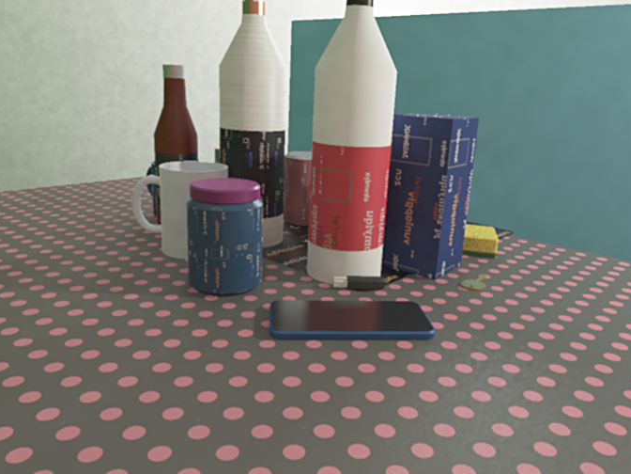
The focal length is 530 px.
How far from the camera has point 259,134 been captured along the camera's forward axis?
679 millimetres

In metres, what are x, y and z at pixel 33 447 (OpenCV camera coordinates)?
(-0.168, 0.125, 0.322)

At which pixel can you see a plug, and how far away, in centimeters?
(360,282), 58.3 centimeters

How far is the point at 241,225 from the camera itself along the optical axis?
534 millimetres

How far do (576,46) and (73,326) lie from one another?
3.180ft

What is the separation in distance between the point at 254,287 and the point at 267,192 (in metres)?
0.177

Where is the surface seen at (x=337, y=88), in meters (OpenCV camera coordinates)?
(0.023, -0.151, 0.545)

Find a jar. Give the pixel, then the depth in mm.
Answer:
[224, 236], 531 mm

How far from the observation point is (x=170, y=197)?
0.650m

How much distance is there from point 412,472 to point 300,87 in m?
1.271

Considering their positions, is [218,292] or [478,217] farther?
[478,217]

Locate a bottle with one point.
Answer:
(350, 149)

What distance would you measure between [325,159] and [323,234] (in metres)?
0.083

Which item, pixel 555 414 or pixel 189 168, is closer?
pixel 555 414

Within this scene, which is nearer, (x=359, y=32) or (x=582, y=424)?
(x=582, y=424)

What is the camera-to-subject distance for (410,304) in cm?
53.5

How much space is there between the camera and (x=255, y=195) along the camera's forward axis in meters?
0.545

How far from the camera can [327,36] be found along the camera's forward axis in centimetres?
136.4

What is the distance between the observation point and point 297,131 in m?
1.492

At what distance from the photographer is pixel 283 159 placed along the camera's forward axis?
71.8 cm
